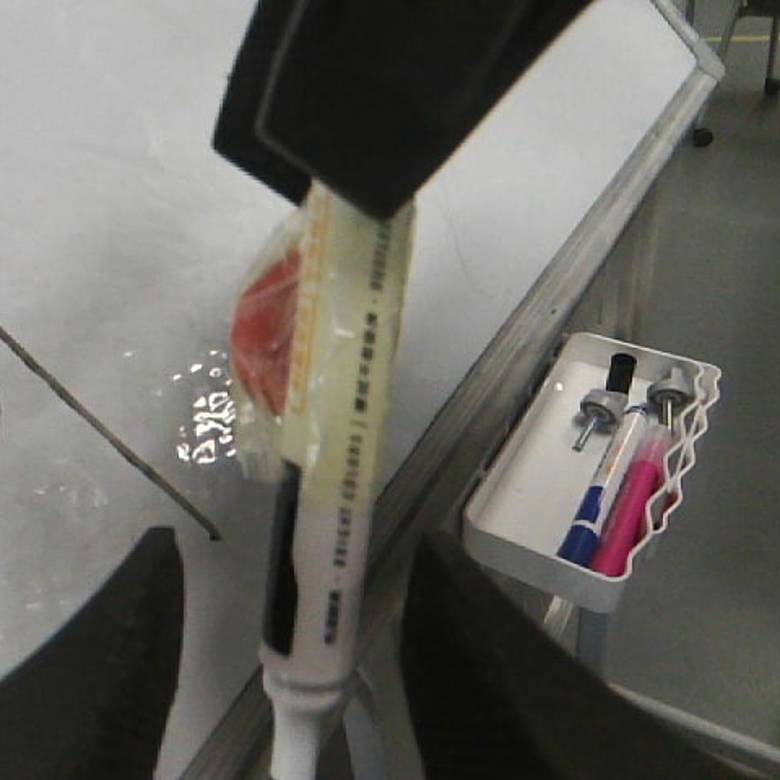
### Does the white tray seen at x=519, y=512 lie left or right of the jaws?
right

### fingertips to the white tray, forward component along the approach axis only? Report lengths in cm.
30.2 cm

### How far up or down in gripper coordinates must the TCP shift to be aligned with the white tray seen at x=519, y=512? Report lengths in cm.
17.3 cm down

